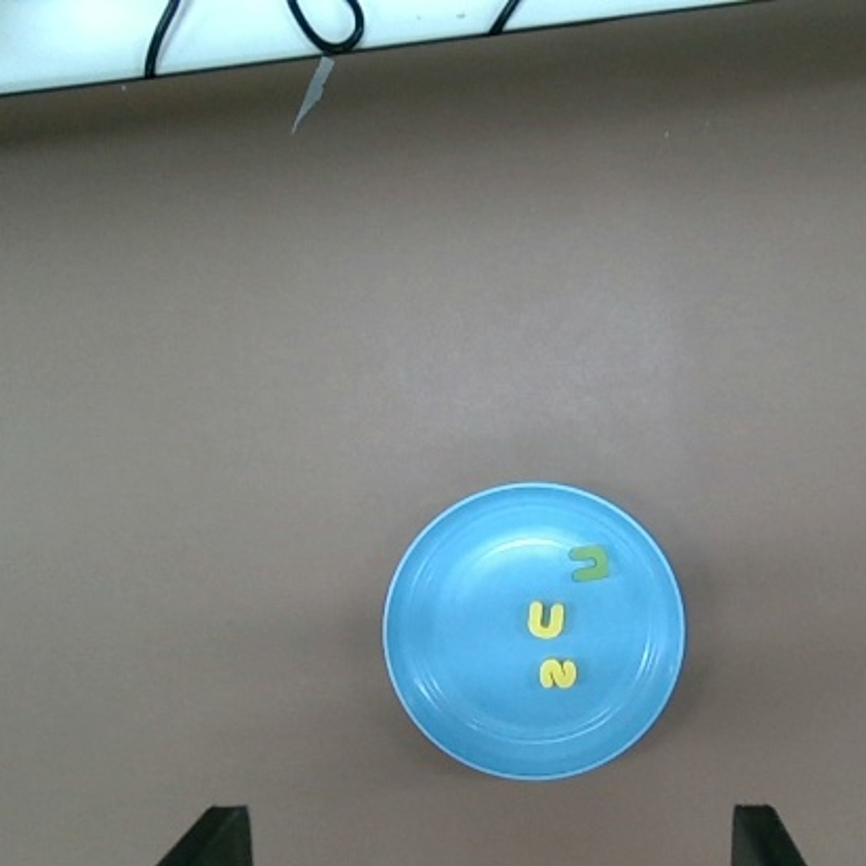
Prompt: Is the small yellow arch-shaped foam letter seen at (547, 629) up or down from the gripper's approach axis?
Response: down

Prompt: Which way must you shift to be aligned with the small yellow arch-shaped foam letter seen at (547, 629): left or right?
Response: right

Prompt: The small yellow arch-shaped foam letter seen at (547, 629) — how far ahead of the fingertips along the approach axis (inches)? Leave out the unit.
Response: 15.1

